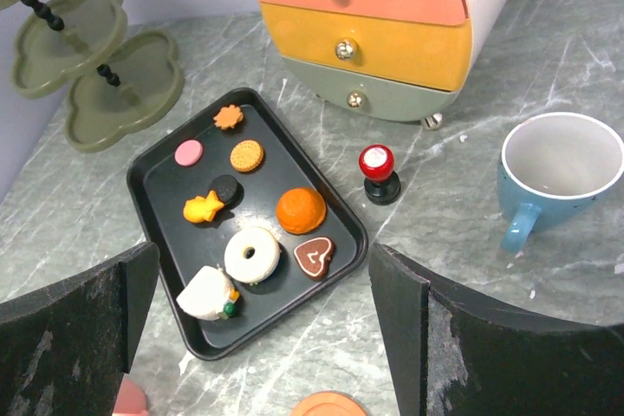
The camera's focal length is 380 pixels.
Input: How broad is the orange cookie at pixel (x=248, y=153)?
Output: 4.7 centimeters
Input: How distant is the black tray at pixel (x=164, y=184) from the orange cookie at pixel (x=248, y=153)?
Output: 14.6 centimeters
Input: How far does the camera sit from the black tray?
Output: 57.4 centimeters
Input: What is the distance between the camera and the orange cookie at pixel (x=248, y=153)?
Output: 52.8 centimeters
